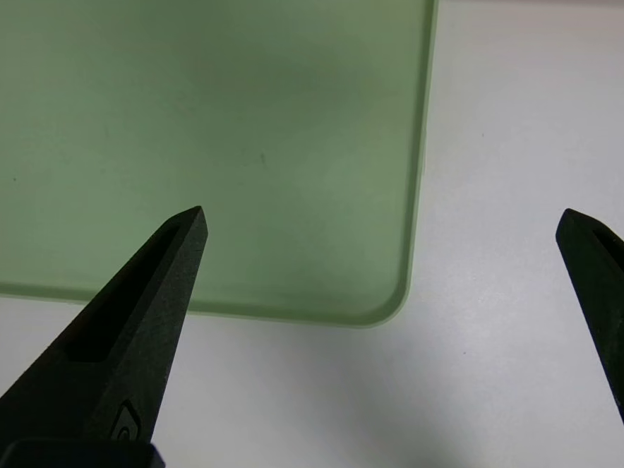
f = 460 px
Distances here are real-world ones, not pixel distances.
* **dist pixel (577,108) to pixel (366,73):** 14.5 centimeters.
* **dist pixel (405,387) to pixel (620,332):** 27.3 centimeters.
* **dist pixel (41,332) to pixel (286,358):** 19.3 centimeters.
